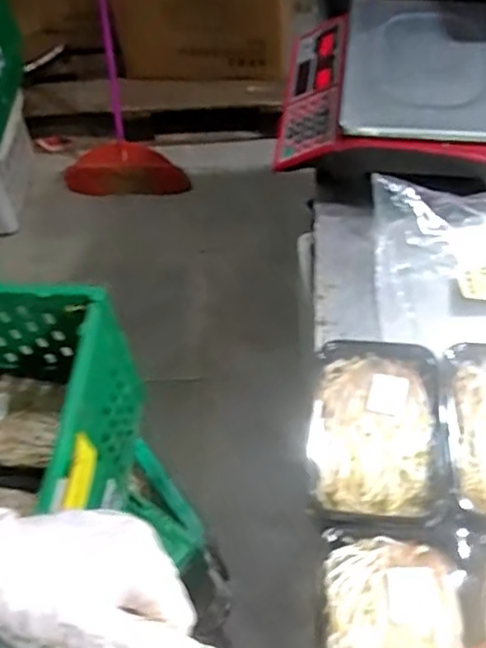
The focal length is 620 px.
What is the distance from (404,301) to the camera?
29.46 inches

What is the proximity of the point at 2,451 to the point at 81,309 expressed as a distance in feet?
0.638

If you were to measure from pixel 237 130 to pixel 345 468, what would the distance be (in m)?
1.924

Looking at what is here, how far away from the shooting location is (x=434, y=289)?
0.744 metres

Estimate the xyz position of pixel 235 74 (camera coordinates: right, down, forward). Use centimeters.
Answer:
(-2.7, -90.7, 229.8)

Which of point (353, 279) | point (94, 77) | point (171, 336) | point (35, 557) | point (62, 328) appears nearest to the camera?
point (35, 557)

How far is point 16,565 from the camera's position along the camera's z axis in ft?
0.977

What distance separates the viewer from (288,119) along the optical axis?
901mm

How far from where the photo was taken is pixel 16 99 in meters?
1.877

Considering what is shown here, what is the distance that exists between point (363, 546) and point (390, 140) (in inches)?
19.90

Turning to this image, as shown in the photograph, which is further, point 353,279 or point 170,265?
point 170,265

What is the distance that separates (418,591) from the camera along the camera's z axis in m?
0.502

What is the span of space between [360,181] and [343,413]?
0.377m

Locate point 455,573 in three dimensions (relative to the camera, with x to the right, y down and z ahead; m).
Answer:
(0.178, 0.210, 0.515)

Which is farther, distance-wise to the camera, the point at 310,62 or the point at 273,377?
the point at 273,377

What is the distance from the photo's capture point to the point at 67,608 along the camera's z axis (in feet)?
0.968

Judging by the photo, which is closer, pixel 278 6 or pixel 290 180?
pixel 290 180

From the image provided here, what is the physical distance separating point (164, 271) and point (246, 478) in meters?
0.712

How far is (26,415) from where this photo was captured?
70.9cm

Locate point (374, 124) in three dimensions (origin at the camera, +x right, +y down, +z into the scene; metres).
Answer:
(0.167, -0.254, 0.795)

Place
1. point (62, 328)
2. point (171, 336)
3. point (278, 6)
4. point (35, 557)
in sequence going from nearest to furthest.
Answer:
point (35, 557) < point (62, 328) < point (171, 336) < point (278, 6)

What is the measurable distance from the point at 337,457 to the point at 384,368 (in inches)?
4.22

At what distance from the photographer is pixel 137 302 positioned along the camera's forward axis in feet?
6.301
